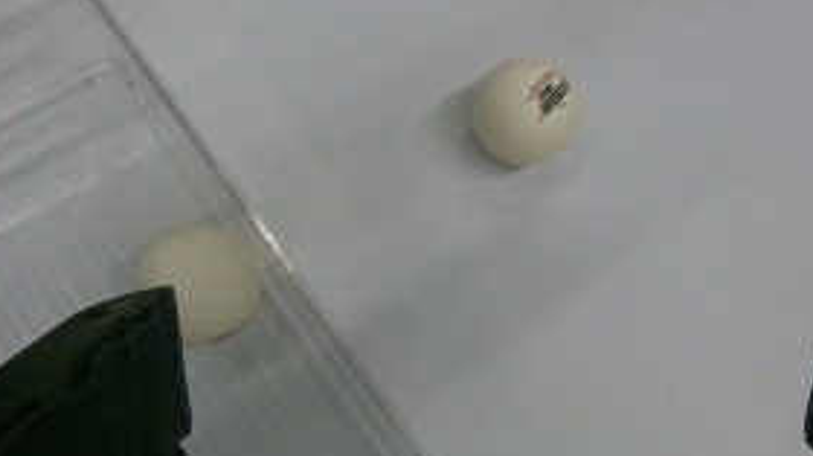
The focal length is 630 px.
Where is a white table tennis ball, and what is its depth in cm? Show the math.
Pixel: (526, 106)
Endpoints: (525, 59), (525, 164)
Apparent span = 164 - 59 = 105 px
True span ≈ 3.7 cm
Distance = focal length * true span / apparent span = 630 * 3.7 / 105 = 22.2 cm
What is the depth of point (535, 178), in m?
0.256
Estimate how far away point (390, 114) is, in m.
0.256
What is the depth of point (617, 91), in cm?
27.0
